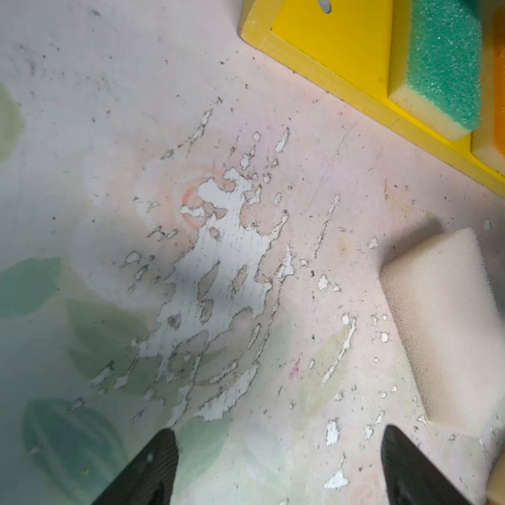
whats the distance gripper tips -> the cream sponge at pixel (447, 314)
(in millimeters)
Approx. 132 mm

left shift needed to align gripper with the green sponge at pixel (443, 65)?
No

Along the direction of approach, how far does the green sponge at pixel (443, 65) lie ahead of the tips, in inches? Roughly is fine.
Approx. 6 in

